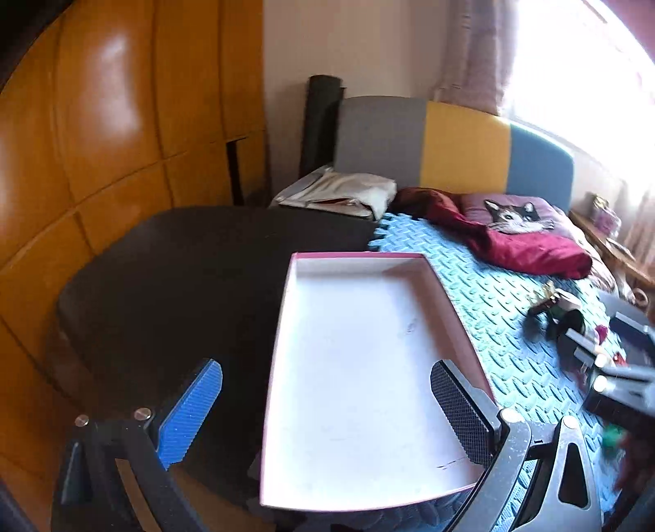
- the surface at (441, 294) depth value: 28.4 cm
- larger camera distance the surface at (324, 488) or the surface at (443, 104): the surface at (443, 104)
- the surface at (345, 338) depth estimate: 26.2 cm
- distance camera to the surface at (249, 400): 21.6 cm
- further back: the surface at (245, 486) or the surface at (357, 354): the surface at (357, 354)
